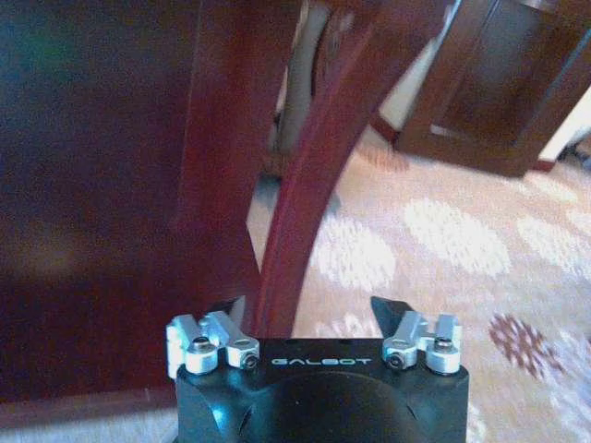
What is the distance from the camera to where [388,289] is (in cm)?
97.2
